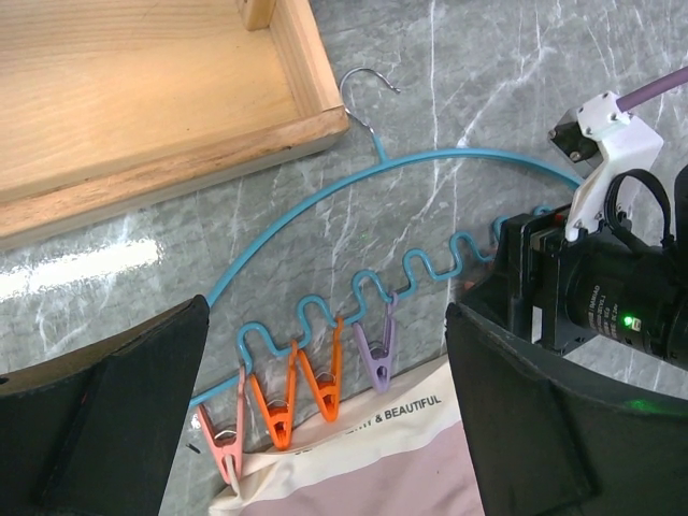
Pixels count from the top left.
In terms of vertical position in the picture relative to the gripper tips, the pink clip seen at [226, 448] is further down.
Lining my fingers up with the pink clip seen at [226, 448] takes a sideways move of 7 cm to the left.
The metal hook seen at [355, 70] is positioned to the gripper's right.
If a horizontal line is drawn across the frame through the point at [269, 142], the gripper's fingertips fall below it.
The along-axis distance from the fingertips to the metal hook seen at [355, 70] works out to 25 cm.
